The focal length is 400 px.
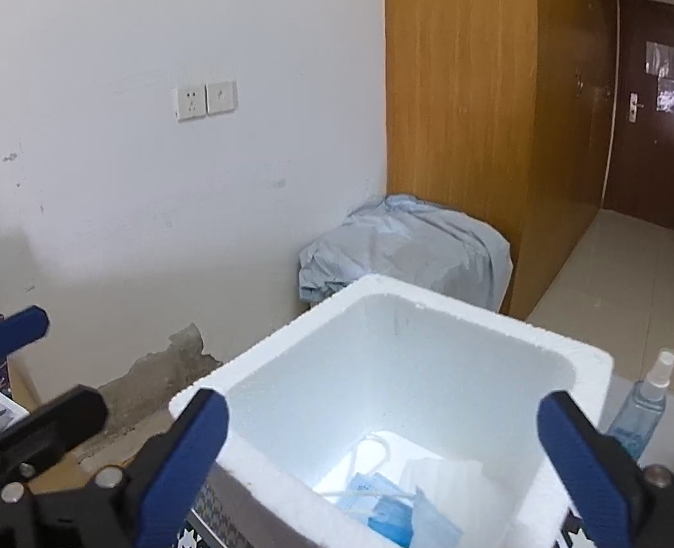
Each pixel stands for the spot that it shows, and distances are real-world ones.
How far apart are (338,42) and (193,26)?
0.529 m

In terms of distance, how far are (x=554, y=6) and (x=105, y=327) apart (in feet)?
5.700

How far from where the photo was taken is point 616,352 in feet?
4.640

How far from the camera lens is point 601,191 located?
2906 millimetres

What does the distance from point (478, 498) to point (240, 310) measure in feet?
3.539

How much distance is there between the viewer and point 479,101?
1.175m

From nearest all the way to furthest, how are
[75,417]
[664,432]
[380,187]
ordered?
1. [75,417]
2. [664,432]
3. [380,187]

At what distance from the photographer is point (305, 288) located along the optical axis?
1277mm

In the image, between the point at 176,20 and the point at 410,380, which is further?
the point at 176,20

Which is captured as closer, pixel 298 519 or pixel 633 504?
pixel 633 504

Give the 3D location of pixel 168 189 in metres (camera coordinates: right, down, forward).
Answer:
(-0.440, -0.218, 0.943)

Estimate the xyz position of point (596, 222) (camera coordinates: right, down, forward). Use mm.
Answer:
(2110, -436, 2720)

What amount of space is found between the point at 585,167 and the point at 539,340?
234.3 centimetres

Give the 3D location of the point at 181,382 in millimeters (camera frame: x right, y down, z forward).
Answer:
(-489, 333, 1135)

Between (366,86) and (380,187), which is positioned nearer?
(366,86)

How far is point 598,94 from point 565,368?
2.589 meters

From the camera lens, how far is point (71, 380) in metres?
0.856

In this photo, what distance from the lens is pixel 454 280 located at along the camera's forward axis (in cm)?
113.2

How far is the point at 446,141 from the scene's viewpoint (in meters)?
1.329

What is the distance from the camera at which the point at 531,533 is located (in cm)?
10.6

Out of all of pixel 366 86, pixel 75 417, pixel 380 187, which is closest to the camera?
pixel 75 417

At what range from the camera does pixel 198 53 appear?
863 millimetres

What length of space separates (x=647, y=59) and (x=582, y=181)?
1.700 metres
